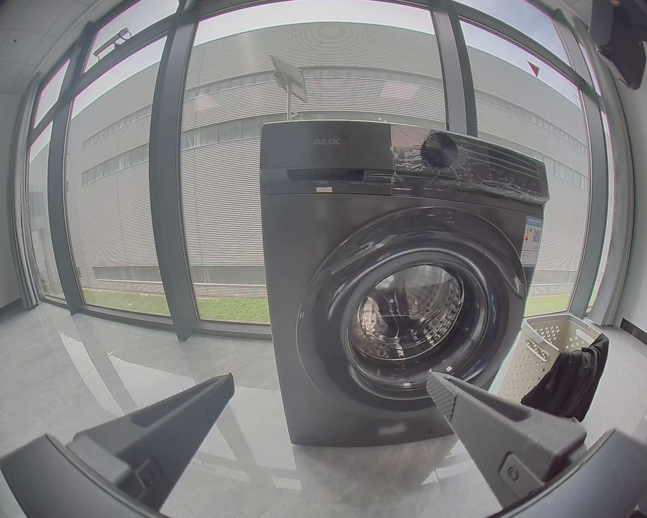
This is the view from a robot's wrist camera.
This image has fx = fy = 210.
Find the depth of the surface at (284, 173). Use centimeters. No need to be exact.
31 centimeters
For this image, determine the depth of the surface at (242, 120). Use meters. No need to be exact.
0.88 meters
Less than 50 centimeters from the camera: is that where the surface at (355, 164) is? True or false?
true
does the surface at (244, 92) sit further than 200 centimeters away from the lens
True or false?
false
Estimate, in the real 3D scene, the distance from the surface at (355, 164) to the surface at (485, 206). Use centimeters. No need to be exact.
25 centimeters
